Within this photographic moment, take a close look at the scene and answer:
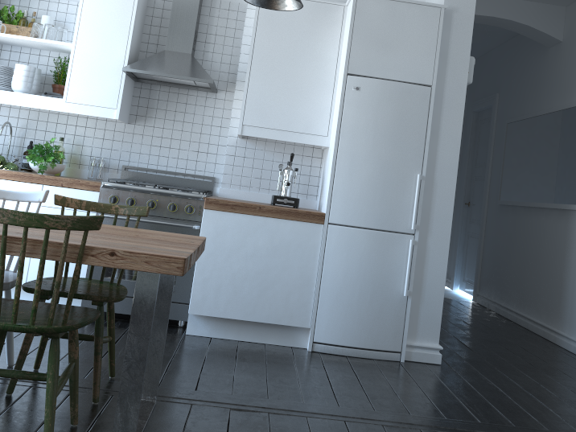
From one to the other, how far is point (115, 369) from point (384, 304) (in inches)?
69.9

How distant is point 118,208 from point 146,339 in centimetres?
110

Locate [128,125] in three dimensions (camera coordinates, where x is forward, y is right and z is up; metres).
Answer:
(5.40, -1.21, 0.69)

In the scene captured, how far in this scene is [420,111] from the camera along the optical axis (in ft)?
15.2

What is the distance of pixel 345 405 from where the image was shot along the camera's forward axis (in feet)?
11.8

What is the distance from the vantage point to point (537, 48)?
7181 mm

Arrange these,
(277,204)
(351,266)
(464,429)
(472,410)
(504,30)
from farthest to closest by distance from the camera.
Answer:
(504,30) > (277,204) > (351,266) > (472,410) > (464,429)

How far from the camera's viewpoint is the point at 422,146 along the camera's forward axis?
183 inches

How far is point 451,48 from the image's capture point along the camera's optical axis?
4.71 metres

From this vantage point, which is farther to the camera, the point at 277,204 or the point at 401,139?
the point at 277,204

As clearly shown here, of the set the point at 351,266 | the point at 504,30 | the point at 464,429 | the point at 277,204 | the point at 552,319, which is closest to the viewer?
the point at 464,429

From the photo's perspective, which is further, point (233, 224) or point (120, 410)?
point (233, 224)

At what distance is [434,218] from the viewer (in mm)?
4755

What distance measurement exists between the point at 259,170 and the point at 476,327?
104 inches

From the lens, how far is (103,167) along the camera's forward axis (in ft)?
17.5

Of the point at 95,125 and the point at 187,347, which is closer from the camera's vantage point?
the point at 187,347

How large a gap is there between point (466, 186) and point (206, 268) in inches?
216

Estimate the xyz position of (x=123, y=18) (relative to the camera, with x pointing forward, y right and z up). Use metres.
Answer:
(4.99, -1.18, 1.41)

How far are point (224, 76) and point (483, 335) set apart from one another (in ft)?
10.0

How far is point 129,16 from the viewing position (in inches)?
196

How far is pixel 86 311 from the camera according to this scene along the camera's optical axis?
9.12ft

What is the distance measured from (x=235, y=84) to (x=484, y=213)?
410 cm

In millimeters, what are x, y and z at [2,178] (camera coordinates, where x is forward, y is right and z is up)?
(4874, -1923, 256)
